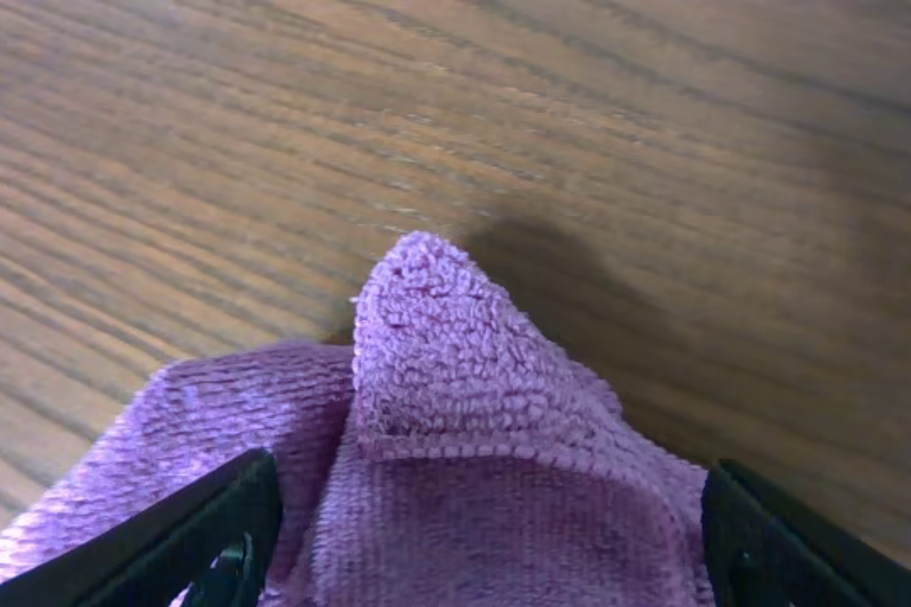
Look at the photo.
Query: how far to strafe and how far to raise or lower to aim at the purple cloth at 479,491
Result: 1 millimetre to the left, 6 millimetres up.
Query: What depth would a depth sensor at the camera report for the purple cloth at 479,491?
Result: 89 millimetres.
